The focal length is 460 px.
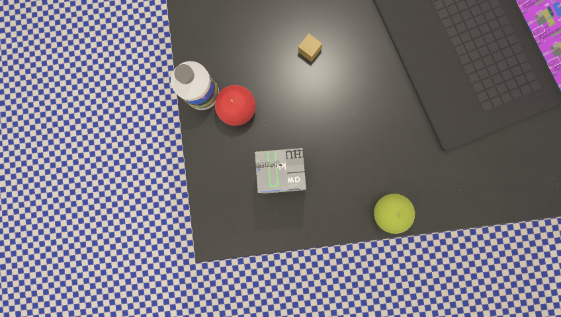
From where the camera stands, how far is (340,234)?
2.757ft

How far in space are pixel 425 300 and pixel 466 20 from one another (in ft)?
3.855

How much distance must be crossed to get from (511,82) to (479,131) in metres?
0.107

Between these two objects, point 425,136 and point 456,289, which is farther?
point 456,289

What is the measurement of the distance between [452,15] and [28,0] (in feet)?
5.705

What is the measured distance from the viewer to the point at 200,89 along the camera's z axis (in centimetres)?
76.7

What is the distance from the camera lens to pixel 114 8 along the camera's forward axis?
6.093ft

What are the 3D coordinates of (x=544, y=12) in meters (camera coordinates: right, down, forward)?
(0.464, -0.256, 0.807)

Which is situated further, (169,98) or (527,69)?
(169,98)

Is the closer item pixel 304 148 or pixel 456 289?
pixel 304 148

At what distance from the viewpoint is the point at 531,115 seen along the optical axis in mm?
843

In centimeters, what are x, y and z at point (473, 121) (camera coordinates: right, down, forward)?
(35.1, -6.8, 83.5)

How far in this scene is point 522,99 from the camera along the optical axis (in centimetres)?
83.4

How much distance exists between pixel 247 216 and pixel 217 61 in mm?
301

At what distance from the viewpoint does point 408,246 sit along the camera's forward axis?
1723 mm

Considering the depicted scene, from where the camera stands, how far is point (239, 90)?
81.0 cm

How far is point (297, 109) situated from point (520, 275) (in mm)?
1302

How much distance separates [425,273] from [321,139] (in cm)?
107.8

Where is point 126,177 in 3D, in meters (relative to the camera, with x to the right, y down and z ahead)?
(-0.604, 0.076, 1.795)

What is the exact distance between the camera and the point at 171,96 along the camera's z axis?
181.5cm

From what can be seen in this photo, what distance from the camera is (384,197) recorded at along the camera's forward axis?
803mm
